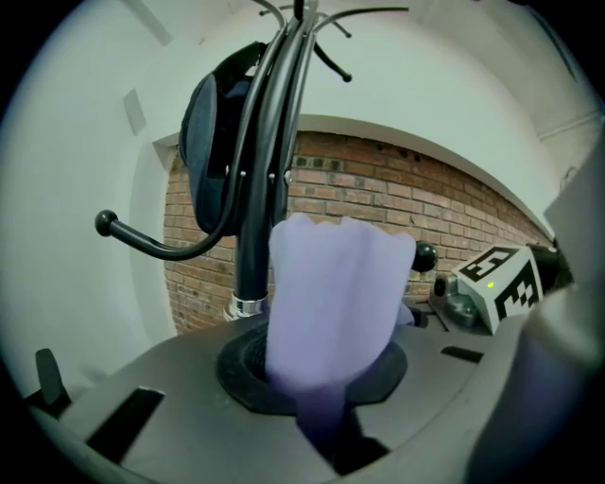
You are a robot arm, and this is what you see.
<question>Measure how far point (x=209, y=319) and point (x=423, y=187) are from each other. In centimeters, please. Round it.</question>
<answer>117 centimeters</answer>
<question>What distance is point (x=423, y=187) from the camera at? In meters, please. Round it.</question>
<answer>0.49 meters</answer>
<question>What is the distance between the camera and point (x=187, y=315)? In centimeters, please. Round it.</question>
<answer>60 centimeters</answer>
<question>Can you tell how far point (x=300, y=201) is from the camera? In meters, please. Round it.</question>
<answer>0.52 meters</answer>
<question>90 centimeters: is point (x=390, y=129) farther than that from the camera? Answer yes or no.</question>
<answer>No</answer>
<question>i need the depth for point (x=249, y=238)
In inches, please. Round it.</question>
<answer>4 inches</answer>
